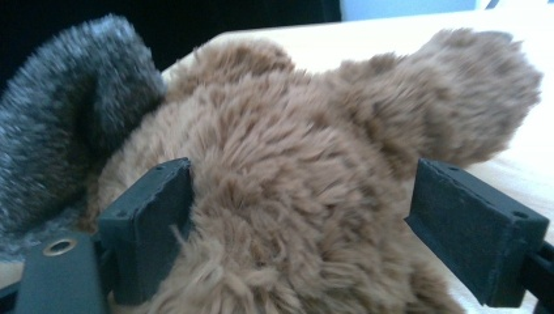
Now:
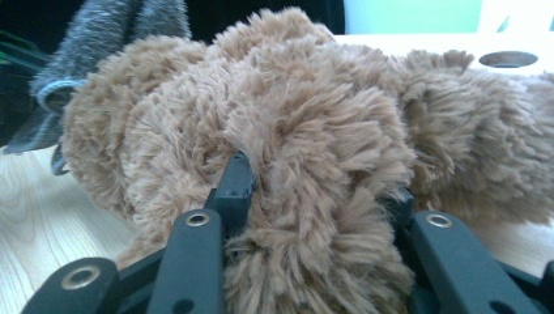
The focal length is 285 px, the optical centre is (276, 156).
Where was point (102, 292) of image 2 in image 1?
on the gripper
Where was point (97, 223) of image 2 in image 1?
hidden
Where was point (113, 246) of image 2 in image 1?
hidden
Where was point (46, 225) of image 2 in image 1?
hidden
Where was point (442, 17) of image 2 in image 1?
out of view
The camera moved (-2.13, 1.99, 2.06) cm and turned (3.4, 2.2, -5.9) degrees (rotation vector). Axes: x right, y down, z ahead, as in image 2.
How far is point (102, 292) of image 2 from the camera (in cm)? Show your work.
Same point in image 1: it moves with the camera, so can't triangulate
Depth: about 5.2 cm
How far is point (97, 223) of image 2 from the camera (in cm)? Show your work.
Same point in image 1: hidden, so can't triangulate
Depth: about 23.4 cm
